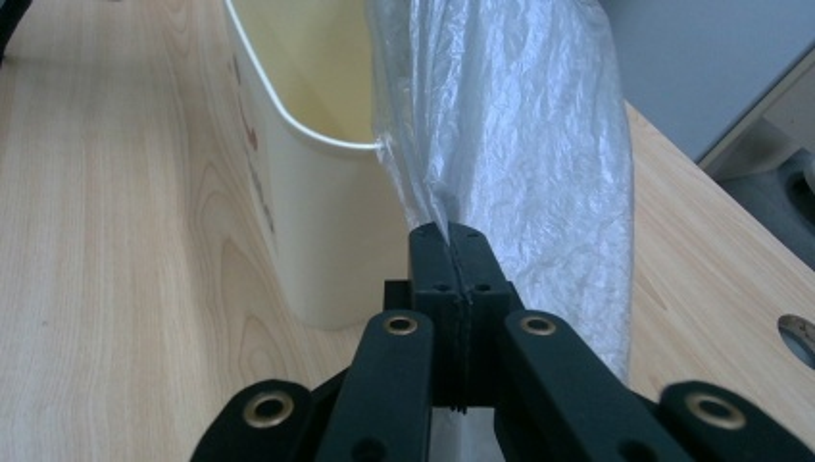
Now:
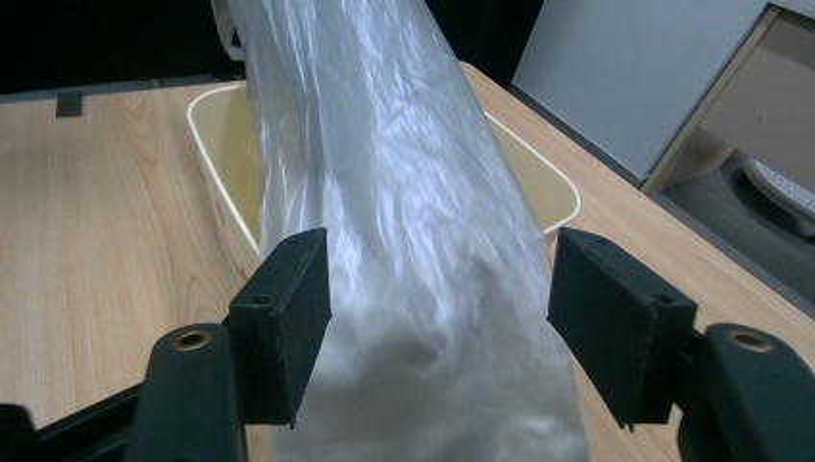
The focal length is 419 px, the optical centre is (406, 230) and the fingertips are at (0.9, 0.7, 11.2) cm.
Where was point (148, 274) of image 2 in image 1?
[167, 153]
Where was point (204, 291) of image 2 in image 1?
[218, 176]
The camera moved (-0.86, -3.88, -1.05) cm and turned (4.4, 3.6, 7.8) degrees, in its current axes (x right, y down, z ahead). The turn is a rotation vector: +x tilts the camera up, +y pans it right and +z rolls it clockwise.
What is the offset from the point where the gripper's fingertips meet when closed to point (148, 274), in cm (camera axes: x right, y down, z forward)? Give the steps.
Same point in image 1: (167, 153)
Lens distortion: small
Without the rotation = (167, 153) rotated by (-4.4, -3.6, -7.8) degrees = (127, 219)
Shift in y = 219 - 274 = -55 px
Pixels from centre = 219 - 230 = -11 px
Depth = (focal length · move down - pixels from centre · move ahead) / shift = (419 · (-3.88) - (-11) · (-1.05)) / (-55) = (-1625.72 - 11.55) / (-55) = -1637.27 / (-55) = 29.8 cm
Right of the camera ≈ -18.5 cm
Down from the camera ≈ 3.1 cm
Offset = (right, down, depth) - fingertips = (-18.5, 3.1, 29.8) - (0.9, 0.7, 11.2) = (-19.4, 2.4, 18.6) cm
If I closed now, would that point be between the fingertips? no
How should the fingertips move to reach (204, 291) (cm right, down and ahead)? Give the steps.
Same point in image 1: (218, 176)
Lens distortion: small
Without the rotation = (218, 176) rotated by (-4.4, -3.6, -7.8) degrees = (183, 236)
Shift in y = 236 - 291 = -55 px
Pixels from centre = 236 - 230 = 6 px
Depth = (focal length · move down - pixels from centre · move ahead) / shift = (419 · (-3.88) - 6 · (-1.05)) / (-55) = (-1625.72 - (-6.3)) / (-55) = -1619.42 / (-55) = 29.4 cm
Right of the camera = (x - centre x) · depth / focal length = (204 - 406) · 29.4 / 419 = -14.2 cm
Down from the camera = (y - centre y) · depth / focal length = (291 - 230) · 29.4 / 419 = 4.3 cm
Offset = (right, down, depth) - fingertips = (-14.2, 4.3, 29.4) - (0.9, 0.7, 11.2) = (-15.1, 3.6, 18.2) cm
If I closed now, would that point be between the fingertips? no
